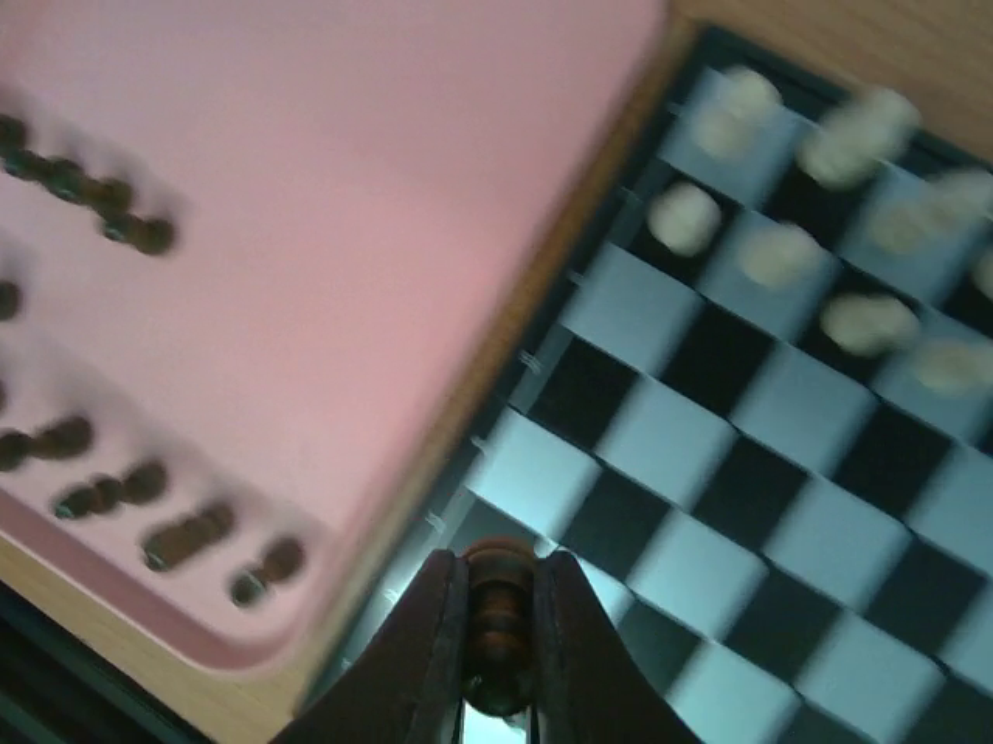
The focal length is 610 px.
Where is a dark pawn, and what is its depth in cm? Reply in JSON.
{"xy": [174, 543], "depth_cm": 20.6}
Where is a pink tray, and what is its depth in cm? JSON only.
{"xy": [360, 163], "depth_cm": 22.5}
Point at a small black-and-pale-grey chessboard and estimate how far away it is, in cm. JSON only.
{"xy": [770, 504], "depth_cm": 19.8}
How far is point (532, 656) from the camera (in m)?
0.08
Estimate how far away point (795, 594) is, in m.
0.20
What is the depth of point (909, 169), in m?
0.19
